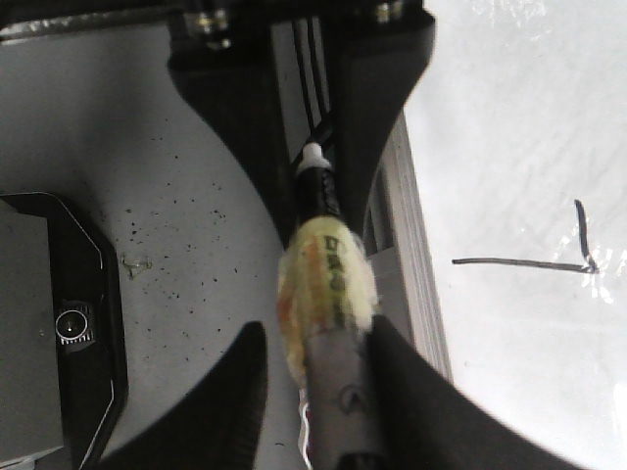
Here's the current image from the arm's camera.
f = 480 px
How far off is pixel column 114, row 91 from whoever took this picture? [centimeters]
110.9 cm.

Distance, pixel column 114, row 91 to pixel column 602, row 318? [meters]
1.121 m.

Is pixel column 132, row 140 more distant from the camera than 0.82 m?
Yep.

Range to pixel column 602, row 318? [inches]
9.0 in.

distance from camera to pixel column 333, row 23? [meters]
0.109 m.

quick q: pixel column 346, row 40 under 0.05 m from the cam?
Nope.

